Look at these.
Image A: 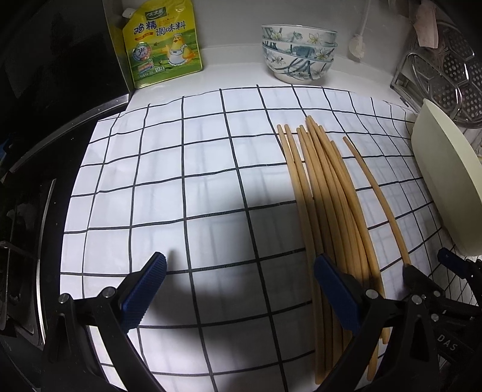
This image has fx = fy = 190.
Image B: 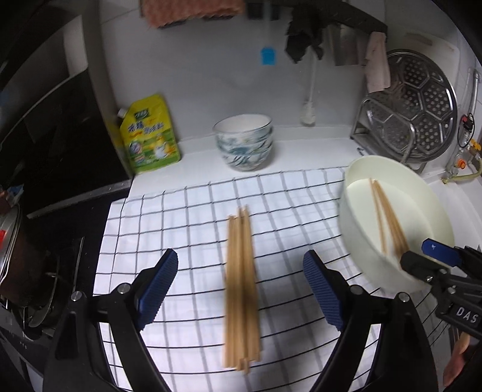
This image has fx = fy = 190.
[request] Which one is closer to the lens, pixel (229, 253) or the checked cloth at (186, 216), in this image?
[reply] Pixel (229, 253)
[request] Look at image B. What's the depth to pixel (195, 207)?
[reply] 329 mm
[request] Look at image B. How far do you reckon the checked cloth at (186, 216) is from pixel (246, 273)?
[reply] 145 mm
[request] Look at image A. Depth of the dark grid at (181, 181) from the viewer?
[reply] 151 mm
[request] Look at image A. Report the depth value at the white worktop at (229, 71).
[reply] 266 mm
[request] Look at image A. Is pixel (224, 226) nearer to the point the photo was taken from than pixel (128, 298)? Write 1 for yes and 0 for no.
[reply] 0
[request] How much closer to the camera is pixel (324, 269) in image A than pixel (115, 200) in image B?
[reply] 266 mm
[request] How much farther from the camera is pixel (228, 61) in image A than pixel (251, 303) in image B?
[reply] 60 mm
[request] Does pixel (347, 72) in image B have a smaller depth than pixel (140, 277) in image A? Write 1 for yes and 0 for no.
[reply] 0
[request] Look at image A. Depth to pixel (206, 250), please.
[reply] 126 mm
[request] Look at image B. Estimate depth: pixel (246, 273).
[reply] 250 mm
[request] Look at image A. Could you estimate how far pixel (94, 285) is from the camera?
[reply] 102 mm
